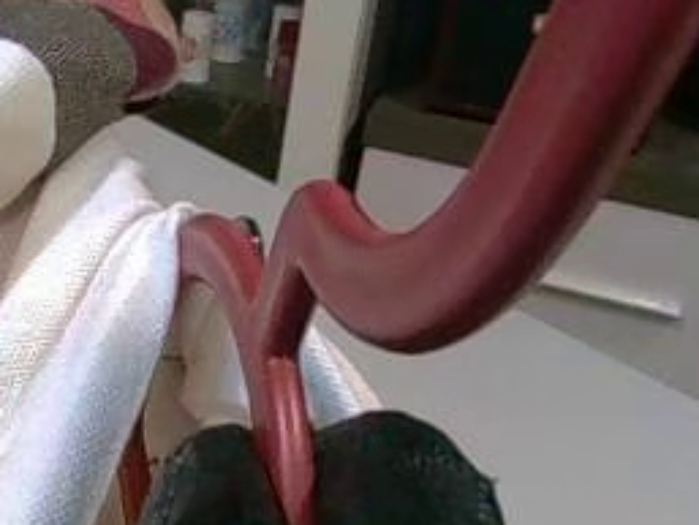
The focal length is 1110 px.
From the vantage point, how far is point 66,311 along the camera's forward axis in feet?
0.438

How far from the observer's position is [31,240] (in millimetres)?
151

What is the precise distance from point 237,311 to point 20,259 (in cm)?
5.5

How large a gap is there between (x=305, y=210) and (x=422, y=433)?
0.019 metres

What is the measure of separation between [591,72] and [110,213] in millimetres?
109

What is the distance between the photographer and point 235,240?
0.119 meters

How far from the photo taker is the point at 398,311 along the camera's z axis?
6.8cm

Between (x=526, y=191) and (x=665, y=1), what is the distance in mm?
11

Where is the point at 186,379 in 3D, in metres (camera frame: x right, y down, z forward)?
(-0.022, 0.016, 0.147)

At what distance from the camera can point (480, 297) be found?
0.206ft

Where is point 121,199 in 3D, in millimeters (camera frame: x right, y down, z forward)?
(-34, -9, 162)

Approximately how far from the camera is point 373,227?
0.076 meters

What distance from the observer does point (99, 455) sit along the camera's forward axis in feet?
0.388

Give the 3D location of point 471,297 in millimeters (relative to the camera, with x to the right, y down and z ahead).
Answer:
(7, 2, 63)

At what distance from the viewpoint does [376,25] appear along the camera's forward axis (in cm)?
110.7

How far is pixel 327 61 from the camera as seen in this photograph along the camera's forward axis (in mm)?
1090
